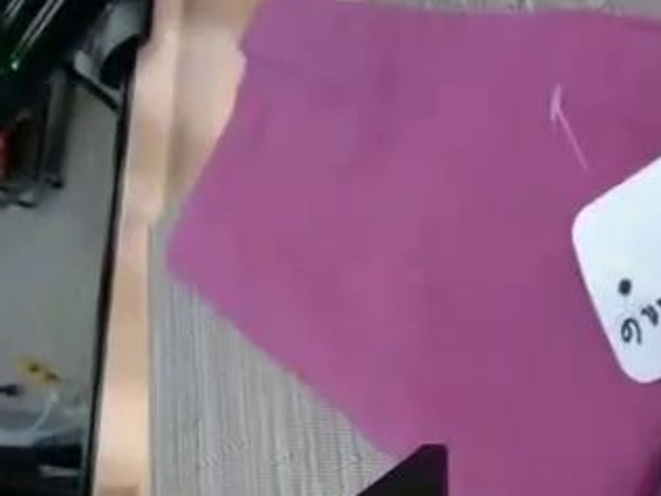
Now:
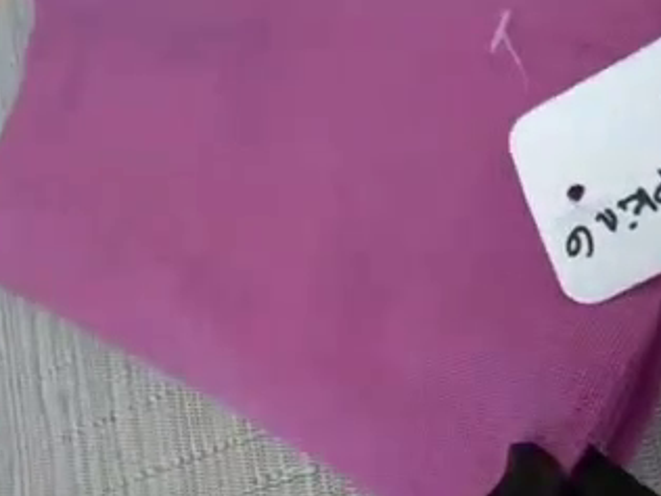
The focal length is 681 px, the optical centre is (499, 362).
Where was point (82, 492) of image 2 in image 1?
out of view
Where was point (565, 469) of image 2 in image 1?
on the gripper
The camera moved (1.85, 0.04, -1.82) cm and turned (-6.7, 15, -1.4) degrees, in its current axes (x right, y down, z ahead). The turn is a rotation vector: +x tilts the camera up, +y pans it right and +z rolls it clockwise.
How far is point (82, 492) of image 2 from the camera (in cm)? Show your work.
Match in image 1: out of view, so can't triangulate
Estimated depth ~ 19.8 cm
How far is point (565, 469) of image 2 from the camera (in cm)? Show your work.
Match in image 1: it moves with the camera, so can't triangulate
Estimated depth ~ 9.6 cm
